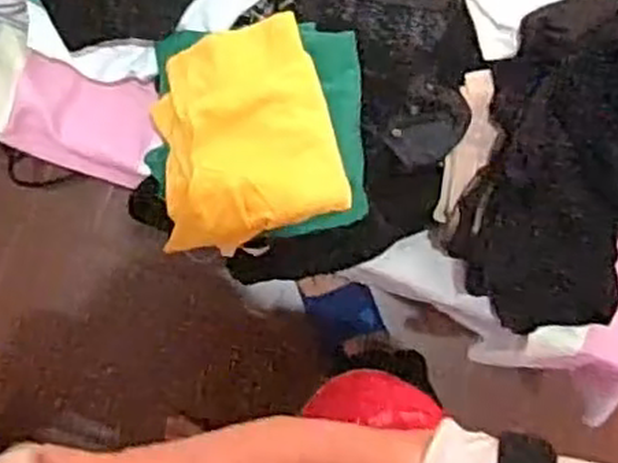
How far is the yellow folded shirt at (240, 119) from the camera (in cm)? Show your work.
Edge pixels: (213, 32), (266, 236)
True size: about 17.6 cm
Size in pixels = sqrt((266 - 213)^2 + (236 - 32)^2) = 211 px
Focal length: about 830 px
Distance from the camera = focal length * true size / size in pixels = 830 * 17.6 / 211 = 69.2 cm
